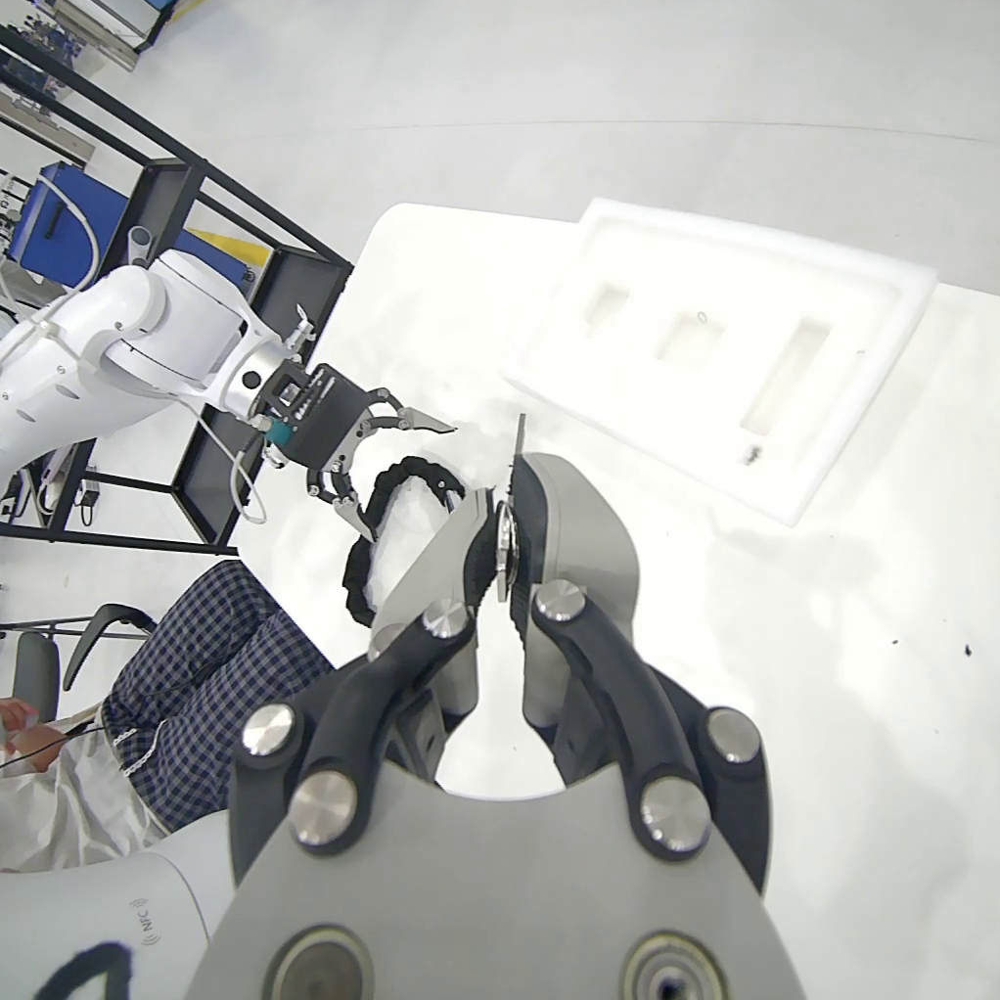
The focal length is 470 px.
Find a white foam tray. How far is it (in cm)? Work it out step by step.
Position in the image: (730, 350)
Edge pixels: (654, 455), (770, 229)
Apparent span = sqrt((770 - 654)^2 + (455 - 229)^2) = 254 px
Actual span ≈ 21.1 cm
Distance from the camera = focal length * actual span / apparent span = 470 * 21.1 / 254 = 39.0 cm
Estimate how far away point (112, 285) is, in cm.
33.2
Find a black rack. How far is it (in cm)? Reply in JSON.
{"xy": [312, 275], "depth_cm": 112.0}
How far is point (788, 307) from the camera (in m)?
0.365
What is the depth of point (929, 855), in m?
0.278
